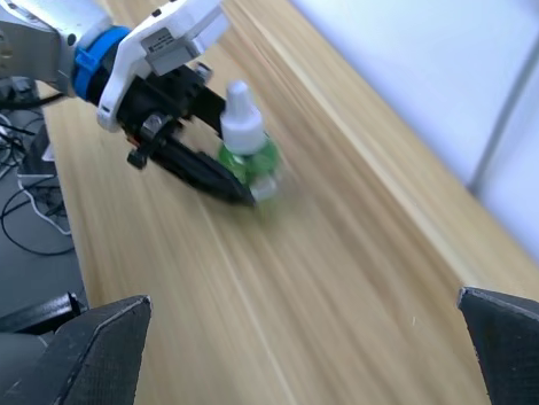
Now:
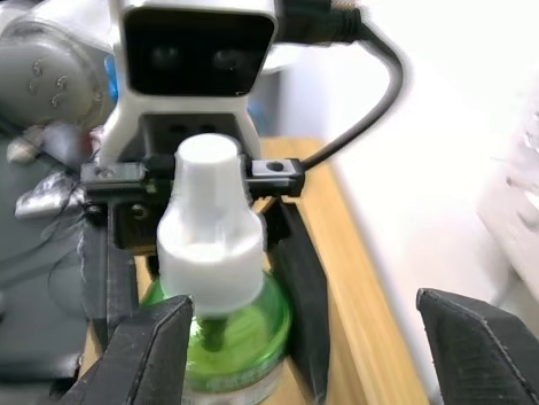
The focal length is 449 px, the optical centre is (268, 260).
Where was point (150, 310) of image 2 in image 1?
on the gripper
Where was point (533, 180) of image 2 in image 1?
out of view
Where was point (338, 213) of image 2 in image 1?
[301, 29]
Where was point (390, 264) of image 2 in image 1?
[379, 62]
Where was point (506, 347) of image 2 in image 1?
on the gripper
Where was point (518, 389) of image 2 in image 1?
on the gripper
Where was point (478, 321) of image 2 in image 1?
on the gripper
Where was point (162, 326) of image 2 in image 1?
on the gripper
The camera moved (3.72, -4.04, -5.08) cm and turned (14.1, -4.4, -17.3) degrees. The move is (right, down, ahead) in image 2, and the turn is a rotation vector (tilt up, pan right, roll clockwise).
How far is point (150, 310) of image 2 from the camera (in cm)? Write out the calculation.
In image 1: it moves with the camera, so can't triangulate
Estimated depth ≈ 9.1 cm
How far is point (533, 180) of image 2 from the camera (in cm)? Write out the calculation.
In image 1: out of view, so can't triangulate
Estimated depth ≈ 23.0 cm
